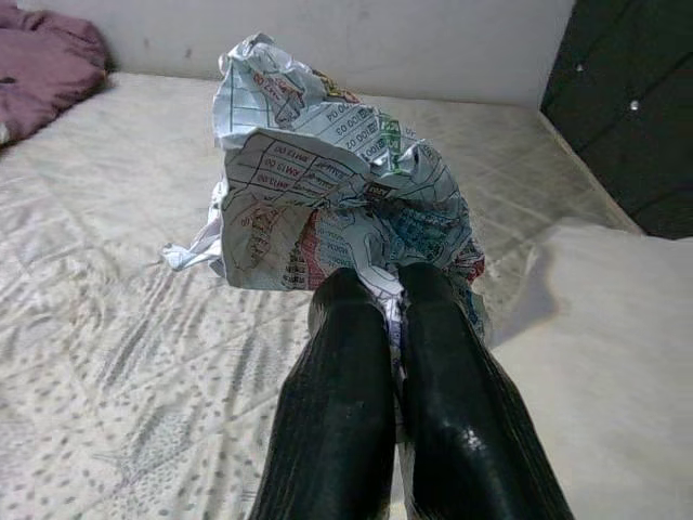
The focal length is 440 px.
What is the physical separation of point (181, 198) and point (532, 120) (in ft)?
2.938

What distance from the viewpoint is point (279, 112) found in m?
0.088

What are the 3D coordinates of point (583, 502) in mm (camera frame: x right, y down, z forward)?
(152, 155, 282)

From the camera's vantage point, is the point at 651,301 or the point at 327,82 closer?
the point at 327,82

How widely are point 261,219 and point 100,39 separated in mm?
1394

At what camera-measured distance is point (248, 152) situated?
0.280 ft

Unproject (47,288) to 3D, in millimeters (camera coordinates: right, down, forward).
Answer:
(-406, 39, 592)

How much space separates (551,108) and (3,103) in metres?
1.301

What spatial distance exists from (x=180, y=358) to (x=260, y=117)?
48.8 cm

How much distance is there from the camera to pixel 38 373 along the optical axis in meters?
0.491

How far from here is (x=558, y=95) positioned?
1.116 meters

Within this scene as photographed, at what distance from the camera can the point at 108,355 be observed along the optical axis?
20.22 inches

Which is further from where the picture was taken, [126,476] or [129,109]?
[129,109]

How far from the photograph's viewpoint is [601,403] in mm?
328

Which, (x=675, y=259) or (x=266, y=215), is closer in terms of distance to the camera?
(x=266, y=215)

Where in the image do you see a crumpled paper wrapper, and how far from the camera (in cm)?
(330, 207), 10.9 cm

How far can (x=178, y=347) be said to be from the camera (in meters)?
0.529

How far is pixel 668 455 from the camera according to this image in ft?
0.966
